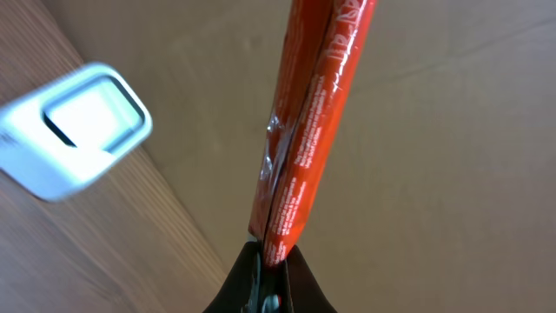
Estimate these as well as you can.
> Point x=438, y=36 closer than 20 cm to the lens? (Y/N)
N.
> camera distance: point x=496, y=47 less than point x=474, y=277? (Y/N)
Y.
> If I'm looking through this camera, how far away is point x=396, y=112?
Around 32.8 cm.
